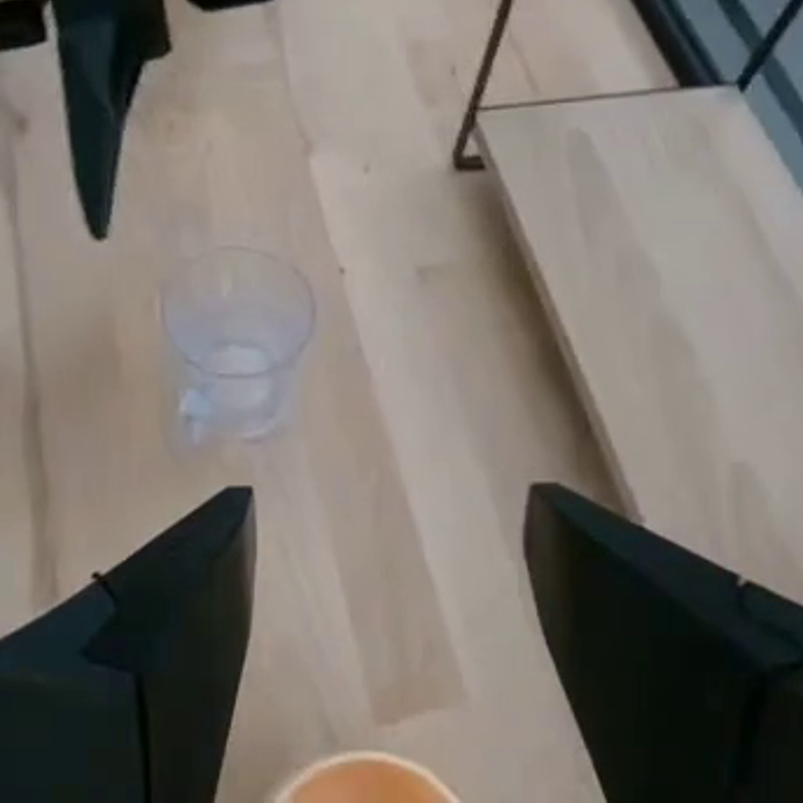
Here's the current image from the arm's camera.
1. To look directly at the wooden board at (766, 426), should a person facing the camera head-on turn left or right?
left
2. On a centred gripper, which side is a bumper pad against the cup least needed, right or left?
right
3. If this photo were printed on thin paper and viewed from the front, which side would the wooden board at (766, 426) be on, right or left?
right
